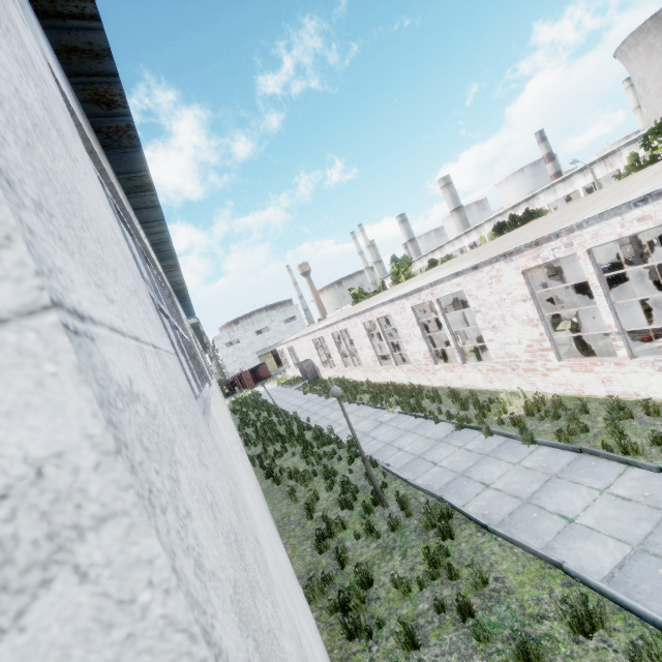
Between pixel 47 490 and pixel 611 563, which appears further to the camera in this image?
pixel 611 563

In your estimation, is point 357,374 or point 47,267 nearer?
point 47,267

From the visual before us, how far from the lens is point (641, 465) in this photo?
6.62 meters

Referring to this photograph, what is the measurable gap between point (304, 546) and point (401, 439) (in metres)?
5.39

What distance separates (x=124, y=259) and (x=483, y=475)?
9482 millimetres

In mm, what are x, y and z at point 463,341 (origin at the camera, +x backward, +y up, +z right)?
(-18484, -607, 7423)

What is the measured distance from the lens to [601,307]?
29.1ft

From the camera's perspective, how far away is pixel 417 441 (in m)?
11.9

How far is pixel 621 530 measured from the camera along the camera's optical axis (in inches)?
220

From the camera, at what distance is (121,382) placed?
1.76 ft

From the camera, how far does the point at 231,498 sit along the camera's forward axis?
1.36 meters

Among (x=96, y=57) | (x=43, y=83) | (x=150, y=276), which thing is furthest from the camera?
(x=150, y=276)

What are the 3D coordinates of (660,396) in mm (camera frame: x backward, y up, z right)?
(-8477, -1682, 8437)

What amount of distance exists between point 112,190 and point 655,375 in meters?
11.8

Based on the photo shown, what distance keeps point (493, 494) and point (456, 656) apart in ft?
11.8

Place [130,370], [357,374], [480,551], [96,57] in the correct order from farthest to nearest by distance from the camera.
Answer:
1. [357,374]
2. [480,551]
3. [96,57]
4. [130,370]

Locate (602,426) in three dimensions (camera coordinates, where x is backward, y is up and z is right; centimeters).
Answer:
(-841, -243, 690)

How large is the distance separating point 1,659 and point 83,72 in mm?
4012

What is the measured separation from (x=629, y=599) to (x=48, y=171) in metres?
7.15

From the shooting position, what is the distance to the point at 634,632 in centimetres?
422

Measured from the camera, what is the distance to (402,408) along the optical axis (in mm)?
15172

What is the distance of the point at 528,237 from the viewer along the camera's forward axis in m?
10.9

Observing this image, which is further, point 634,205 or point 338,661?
point 634,205
